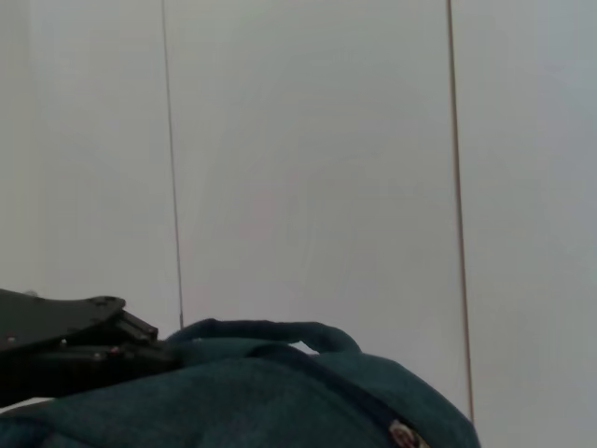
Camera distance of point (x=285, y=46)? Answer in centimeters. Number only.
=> 54.2
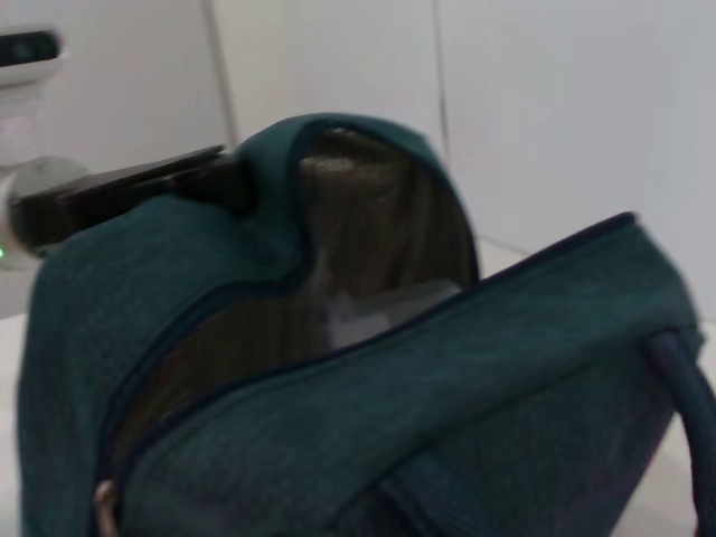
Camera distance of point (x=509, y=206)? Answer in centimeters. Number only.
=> 64.8
